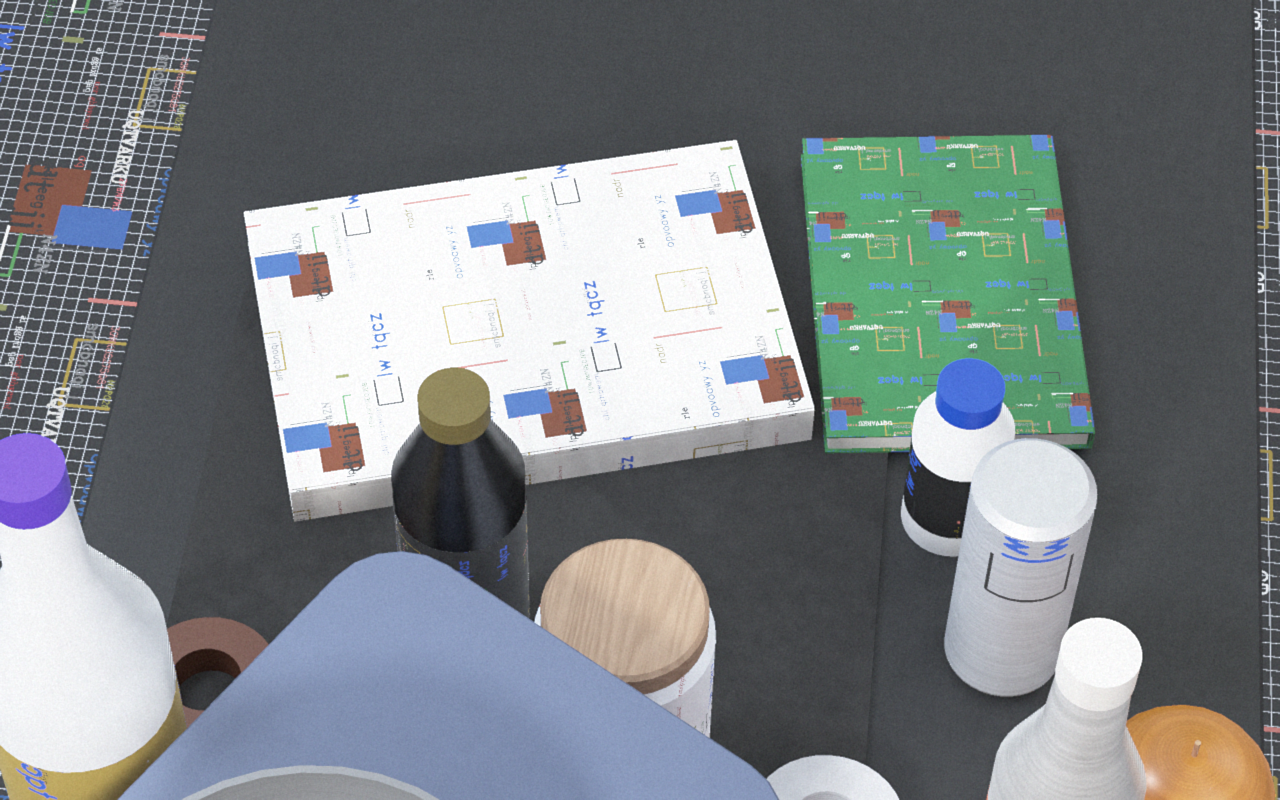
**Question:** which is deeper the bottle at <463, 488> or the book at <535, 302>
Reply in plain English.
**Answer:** The book is the more distant one.

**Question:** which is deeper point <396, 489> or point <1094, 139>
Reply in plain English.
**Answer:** Point <1094, 139> is the more distant one.

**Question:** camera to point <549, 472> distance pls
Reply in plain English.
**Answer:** Roughly 1.47 m.

